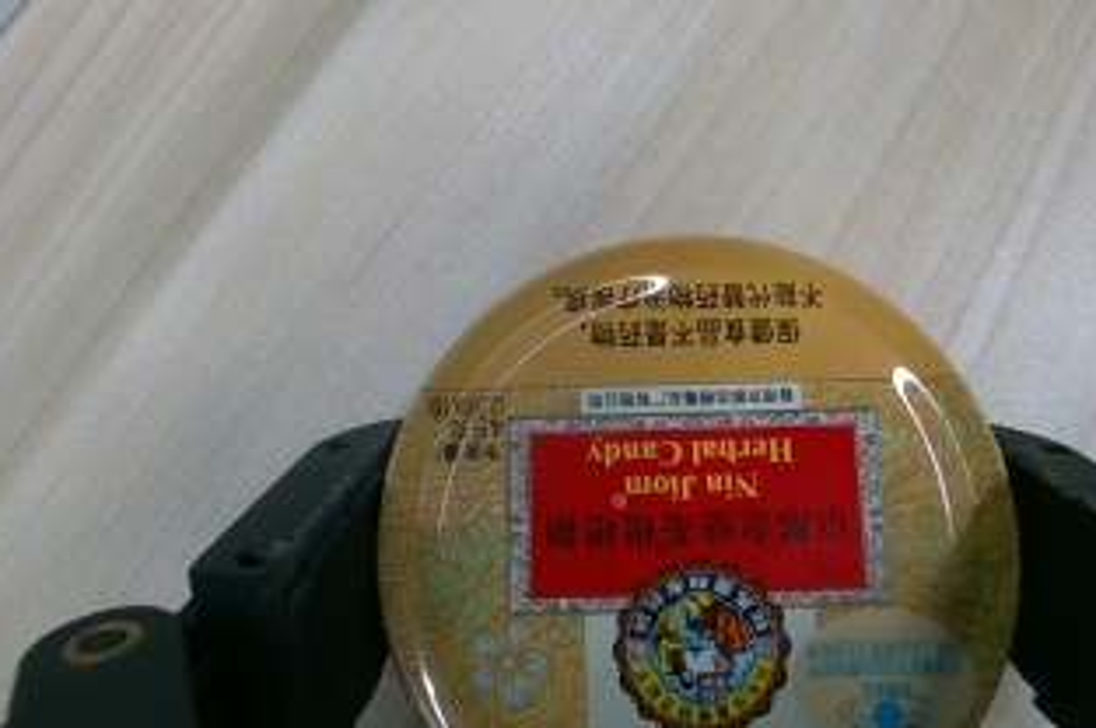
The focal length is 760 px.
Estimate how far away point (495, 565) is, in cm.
7.1
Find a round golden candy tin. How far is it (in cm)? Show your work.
Position in the image: (702, 547)
Edge pixels: (383, 537), (1013, 537)
Size in the image = 1013 - 383 = 630 px
Actual size ≈ 6.1 cm
Depth = focal length · actual size / size in the image = 760 · 6.1 / 630 = 7.4 cm
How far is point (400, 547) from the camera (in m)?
0.07
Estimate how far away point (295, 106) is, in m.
0.12
